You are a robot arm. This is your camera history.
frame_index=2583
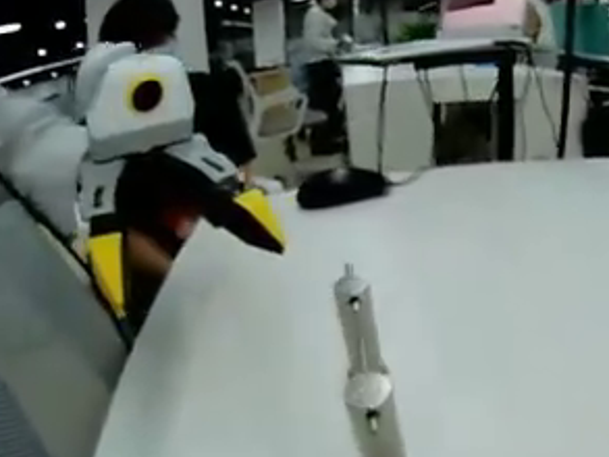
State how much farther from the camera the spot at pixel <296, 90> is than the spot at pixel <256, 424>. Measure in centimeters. 298.9 cm.
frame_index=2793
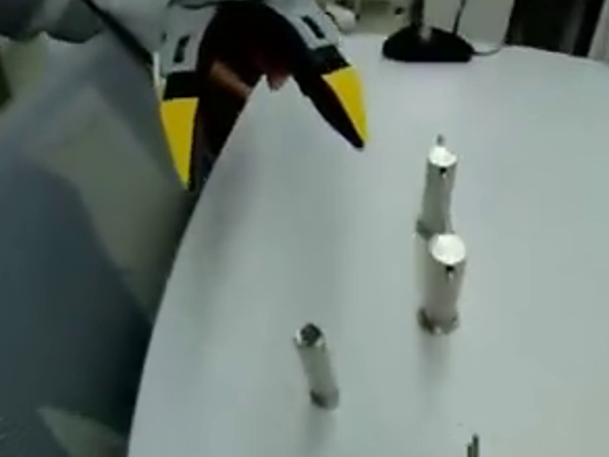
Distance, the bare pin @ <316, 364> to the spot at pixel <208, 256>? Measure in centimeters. Looks like 15.1 cm.
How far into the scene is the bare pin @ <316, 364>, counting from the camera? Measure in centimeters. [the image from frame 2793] Somewhere near 19.6 cm.
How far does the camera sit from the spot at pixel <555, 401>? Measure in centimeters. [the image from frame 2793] 20.3 cm.
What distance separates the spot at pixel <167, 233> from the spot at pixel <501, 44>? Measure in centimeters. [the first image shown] About 53.8 cm, straight-line.
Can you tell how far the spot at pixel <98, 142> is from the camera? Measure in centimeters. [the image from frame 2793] Depth: 31.6 cm.
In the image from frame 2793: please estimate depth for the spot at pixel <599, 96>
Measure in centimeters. Roughly 43.7 cm.
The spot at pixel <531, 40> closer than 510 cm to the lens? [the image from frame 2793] Yes.
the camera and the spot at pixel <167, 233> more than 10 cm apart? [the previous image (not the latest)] Yes.
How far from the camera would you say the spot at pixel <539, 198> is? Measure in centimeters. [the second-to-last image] Its depth is about 44.5 cm.
